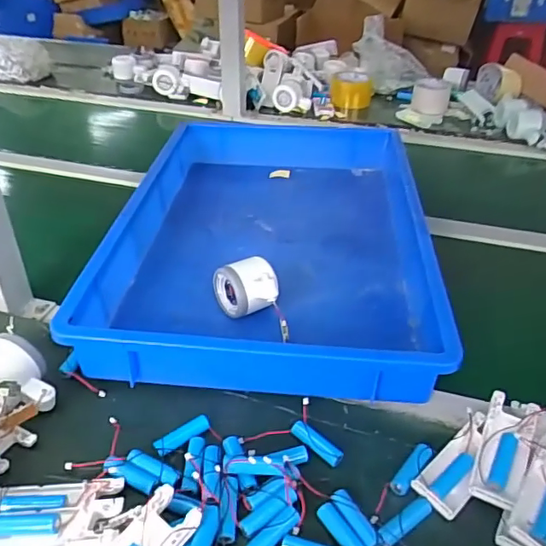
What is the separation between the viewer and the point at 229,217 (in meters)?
0.797

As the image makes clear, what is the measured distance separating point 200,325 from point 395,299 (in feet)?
0.743

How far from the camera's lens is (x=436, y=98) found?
1163 mm

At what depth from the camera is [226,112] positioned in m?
1.122

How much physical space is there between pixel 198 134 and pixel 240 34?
269mm

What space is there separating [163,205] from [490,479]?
1.767ft

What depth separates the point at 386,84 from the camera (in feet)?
4.090

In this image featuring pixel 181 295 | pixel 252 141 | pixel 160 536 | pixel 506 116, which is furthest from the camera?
pixel 506 116

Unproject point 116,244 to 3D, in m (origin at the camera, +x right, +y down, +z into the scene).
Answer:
(-0.176, -0.032, 0.610)

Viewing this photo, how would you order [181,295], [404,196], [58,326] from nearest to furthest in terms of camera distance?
[58,326], [181,295], [404,196]

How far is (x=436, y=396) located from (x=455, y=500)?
103 mm

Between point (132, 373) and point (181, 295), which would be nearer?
point (132, 373)

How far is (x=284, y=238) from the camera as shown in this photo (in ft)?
2.455

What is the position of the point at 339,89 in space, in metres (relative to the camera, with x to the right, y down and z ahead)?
(0.147, -0.403, 1.186)

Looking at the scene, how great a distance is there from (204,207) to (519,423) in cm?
52.5

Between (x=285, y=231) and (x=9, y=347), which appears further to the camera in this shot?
(x=285, y=231)

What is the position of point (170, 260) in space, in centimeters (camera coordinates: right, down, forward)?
(-13.2, -1.6, 69.6)

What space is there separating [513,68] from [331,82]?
15.37 inches

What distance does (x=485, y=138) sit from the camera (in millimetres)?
1048

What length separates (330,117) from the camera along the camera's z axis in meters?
1.117

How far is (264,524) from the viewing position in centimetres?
41.4

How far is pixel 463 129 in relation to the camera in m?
1.119

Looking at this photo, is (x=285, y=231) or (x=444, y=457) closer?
(x=444, y=457)
